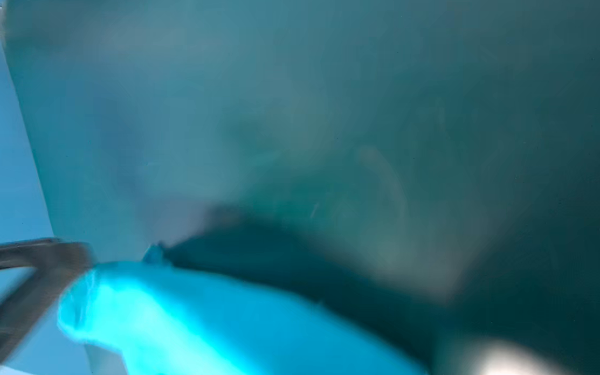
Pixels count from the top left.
depth of the surface at (340, 91): 11 centimetres
distance camera to the surface at (535, 221): 7 centimetres
distance to the surface at (197, 169) minus distance to the surface at (499, 176): 12 centimetres
less depth (the surface at (459, 9) vs the surface at (105, 326)): the surface at (459, 9)
the surface at (459, 9) to the surface at (535, 221) straight line: 5 centimetres
distance the surface at (105, 326) to the surface at (197, 169): 10 centimetres
the surface at (241, 21) camera depth: 15 centimetres
the surface at (241, 21) → the surface at (340, 91) length: 6 centimetres
